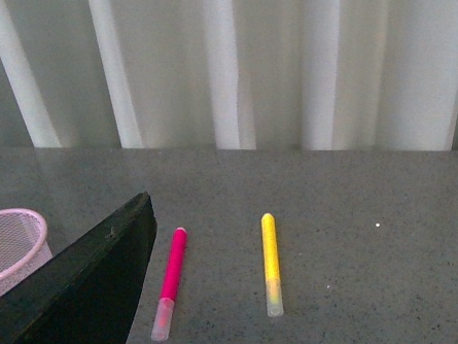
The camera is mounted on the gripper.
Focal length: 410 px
**If the yellow marker near (269, 239) shifted slightly right in the frame, would the horizontal distance between the yellow marker near (269, 239) and the pink pen near (173, 272) shrink?**
No

**Would a person facing the camera see the yellow marker near (269, 239) to the left of the pink pen near (173, 272)?**
Yes

